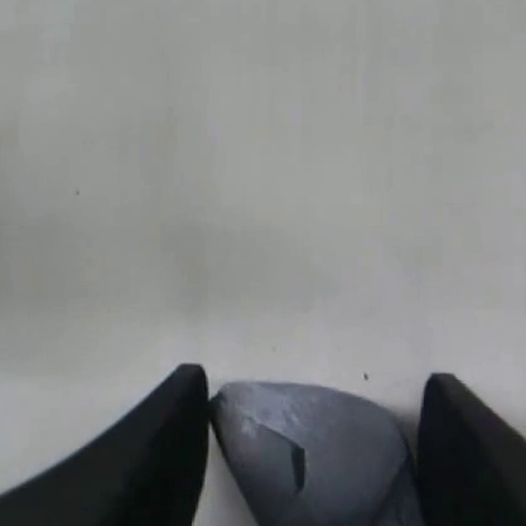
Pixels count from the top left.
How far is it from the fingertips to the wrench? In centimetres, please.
1.1 cm
